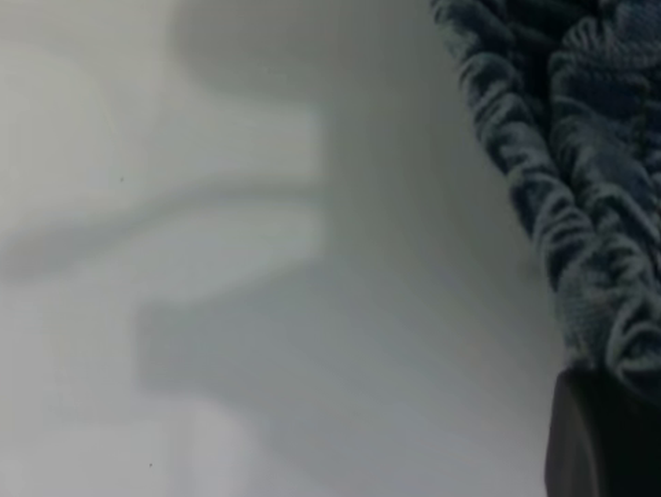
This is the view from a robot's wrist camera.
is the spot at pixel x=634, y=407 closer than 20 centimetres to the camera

yes

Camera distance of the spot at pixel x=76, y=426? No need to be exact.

~20 centimetres

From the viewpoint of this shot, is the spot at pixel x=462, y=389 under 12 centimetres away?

no

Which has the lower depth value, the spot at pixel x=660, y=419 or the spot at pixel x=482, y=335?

the spot at pixel x=660, y=419

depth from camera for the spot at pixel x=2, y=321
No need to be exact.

~20 centimetres

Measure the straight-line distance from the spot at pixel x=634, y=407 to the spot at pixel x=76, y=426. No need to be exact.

~13 centimetres

